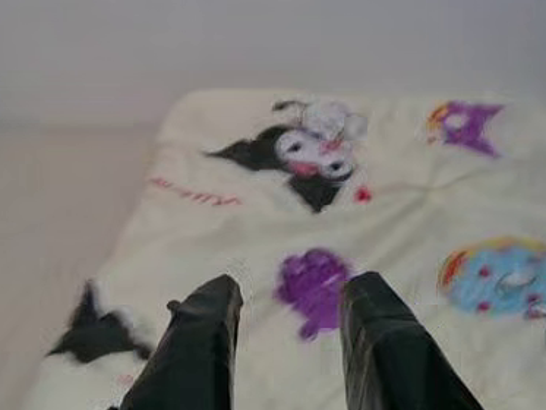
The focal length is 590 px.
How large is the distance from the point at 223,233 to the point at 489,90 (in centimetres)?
50.4

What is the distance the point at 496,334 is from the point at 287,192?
0.298 meters

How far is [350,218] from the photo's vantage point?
2.297 ft

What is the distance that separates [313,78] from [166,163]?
282mm

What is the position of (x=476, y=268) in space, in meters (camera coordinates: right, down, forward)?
(0.208, 0.066, 0.630)

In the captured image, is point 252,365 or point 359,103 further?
point 359,103

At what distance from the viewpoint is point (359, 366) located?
0.284ft

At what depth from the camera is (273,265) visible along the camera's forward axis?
2.023 ft

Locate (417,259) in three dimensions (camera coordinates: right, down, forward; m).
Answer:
(0.151, 0.058, 0.641)

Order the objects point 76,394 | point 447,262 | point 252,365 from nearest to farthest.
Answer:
point 76,394
point 252,365
point 447,262

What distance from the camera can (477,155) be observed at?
816 millimetres

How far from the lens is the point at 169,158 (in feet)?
2.725

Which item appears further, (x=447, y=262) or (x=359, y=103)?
(x=359, y=103)

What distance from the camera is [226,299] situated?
3.65 inches

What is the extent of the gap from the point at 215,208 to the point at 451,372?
636mm

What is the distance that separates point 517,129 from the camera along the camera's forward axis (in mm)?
850

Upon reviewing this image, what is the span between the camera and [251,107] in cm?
89.9

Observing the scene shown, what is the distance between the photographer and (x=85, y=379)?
0.431 meters

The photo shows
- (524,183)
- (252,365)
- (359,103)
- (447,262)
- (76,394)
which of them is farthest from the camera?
(359,103)

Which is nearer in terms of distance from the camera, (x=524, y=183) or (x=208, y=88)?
(x=524, y=183)

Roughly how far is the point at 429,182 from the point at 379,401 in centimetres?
72.8

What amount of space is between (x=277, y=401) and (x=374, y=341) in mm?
430

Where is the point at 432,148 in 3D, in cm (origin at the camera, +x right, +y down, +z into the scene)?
(21.4, -7.6, 83.3)
